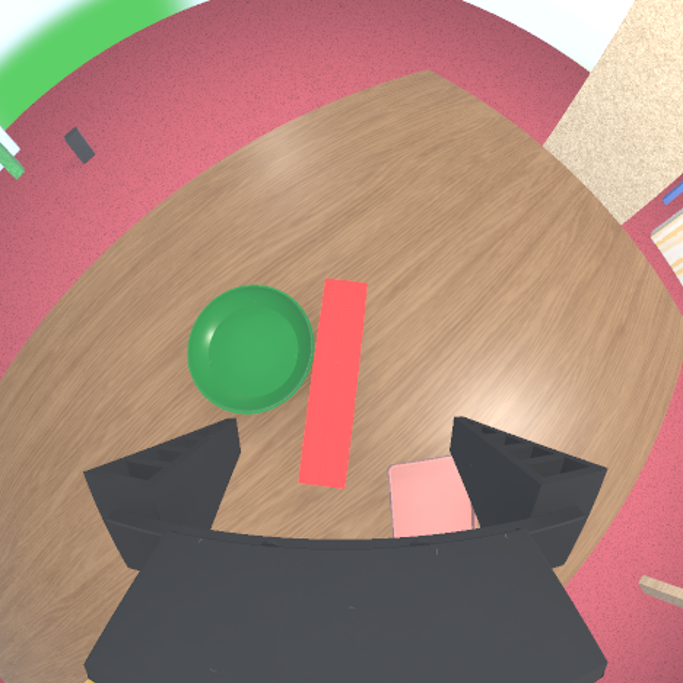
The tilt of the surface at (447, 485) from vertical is 90°.
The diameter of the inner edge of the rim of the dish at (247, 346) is 12.4 cm.
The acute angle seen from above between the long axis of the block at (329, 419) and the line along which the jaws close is 83°.
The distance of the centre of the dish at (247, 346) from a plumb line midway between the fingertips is 11.6 cm.
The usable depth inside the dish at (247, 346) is 1.7 cm.
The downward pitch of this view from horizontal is 75°.
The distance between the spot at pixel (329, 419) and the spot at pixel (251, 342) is 13.5 cm.
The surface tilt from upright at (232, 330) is 90°.
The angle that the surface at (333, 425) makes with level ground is 0°.
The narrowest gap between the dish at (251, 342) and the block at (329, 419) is 0.5 cm.
